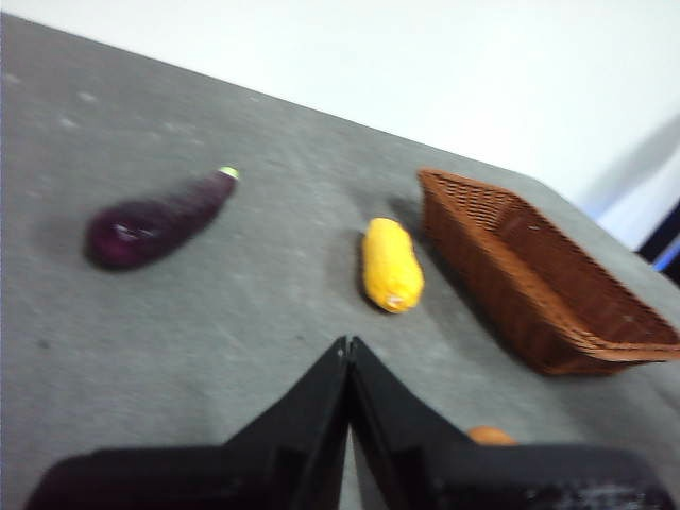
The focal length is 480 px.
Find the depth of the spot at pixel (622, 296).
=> The camera is 50.6cm from the spot at pixel (622, 296).
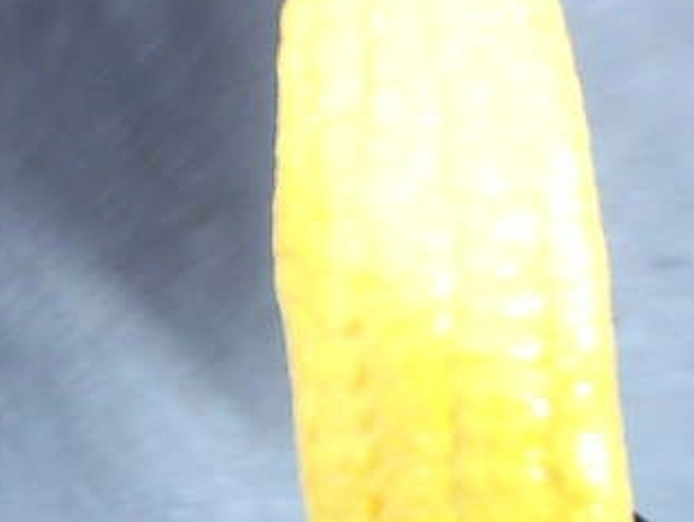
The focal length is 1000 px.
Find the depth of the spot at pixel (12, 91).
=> The camera is 23.7cm from the spot at pixel (12, 91).
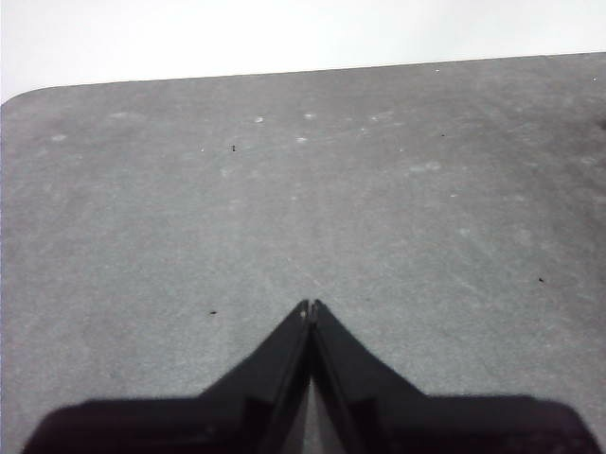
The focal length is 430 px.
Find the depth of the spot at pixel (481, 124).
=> The camera is 49.4cm from the spot at pixel (481, 124).
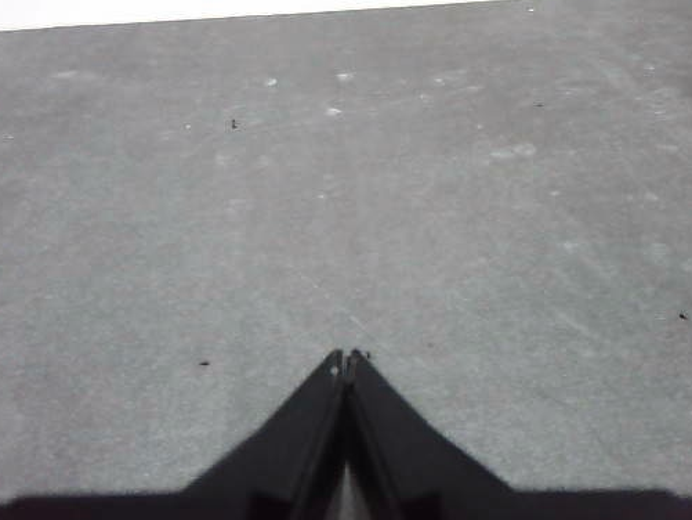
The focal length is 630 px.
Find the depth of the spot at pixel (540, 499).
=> The camera is 5.7cm from the spot at pixel (540, 499).
